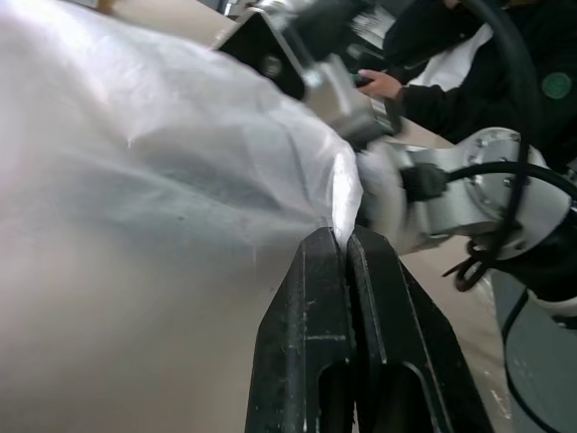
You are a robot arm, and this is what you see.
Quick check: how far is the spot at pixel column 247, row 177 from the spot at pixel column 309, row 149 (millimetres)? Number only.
20

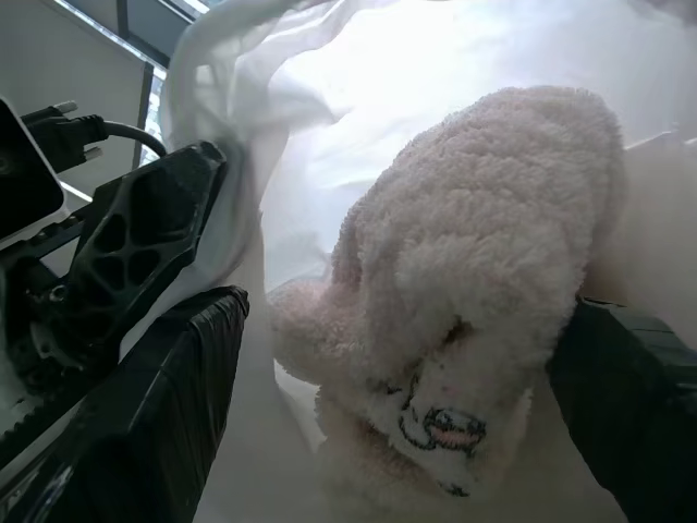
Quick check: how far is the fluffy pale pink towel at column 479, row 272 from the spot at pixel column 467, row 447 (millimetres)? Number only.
37

